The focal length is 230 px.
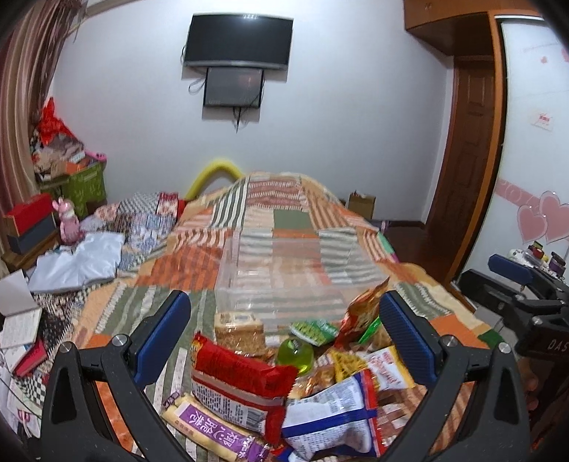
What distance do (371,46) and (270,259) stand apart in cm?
195.7

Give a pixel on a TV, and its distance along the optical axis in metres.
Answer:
(240, 38), 1.108 metres

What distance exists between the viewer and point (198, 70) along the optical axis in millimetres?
1212

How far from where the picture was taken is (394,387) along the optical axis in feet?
0.562

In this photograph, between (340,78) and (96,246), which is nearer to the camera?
(96,246)

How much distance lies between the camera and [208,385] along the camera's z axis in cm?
16.8

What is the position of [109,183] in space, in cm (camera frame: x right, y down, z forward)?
(-142.2, -37.8, 140.2)

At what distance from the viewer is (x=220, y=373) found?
167mm

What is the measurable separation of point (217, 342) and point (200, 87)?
1639 mm

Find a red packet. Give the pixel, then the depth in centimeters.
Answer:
(240, 381), 15.9 centimeters

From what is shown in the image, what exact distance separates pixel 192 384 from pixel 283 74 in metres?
1.745

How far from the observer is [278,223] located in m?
0.632

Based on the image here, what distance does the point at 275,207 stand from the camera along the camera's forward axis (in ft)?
2.286

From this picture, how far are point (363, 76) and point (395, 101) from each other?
383 mm

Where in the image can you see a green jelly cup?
(296, 353)

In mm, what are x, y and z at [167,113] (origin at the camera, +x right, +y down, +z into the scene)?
(-842, -839, 1310)

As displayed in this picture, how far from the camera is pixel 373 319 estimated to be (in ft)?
0.930

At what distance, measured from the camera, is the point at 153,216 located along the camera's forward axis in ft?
3.076

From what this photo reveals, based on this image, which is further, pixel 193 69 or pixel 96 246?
pixel 193 69

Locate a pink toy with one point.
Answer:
(69, 222)

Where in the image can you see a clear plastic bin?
(285,277)

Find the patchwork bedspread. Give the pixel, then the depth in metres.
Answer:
(285, 219), 0.655 metres

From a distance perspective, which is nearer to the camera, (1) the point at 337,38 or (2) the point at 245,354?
(2) the point at 245,354
